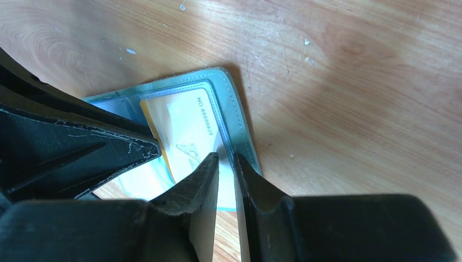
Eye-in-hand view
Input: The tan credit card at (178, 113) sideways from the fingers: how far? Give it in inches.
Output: left 1.2
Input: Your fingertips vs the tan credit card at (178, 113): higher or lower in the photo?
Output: lower
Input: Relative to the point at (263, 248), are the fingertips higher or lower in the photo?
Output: higher
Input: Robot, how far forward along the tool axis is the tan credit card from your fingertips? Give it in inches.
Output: 0.8
